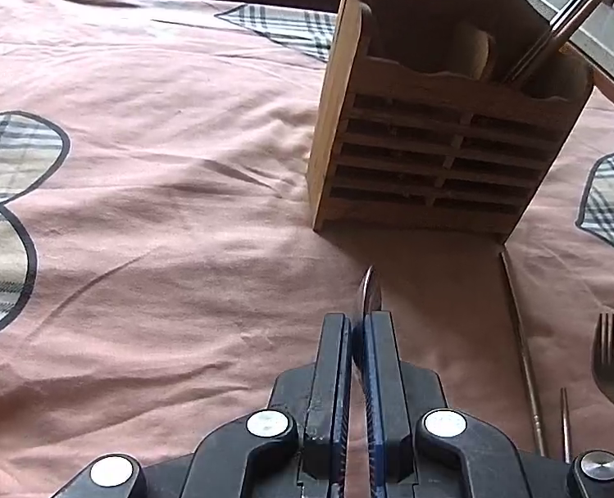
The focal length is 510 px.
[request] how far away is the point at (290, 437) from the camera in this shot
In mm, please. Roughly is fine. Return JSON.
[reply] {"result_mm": 74}
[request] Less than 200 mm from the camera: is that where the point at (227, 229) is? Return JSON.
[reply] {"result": false}
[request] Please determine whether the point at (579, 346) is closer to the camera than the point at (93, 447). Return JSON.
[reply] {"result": false}
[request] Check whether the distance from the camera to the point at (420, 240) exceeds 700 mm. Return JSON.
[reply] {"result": false}
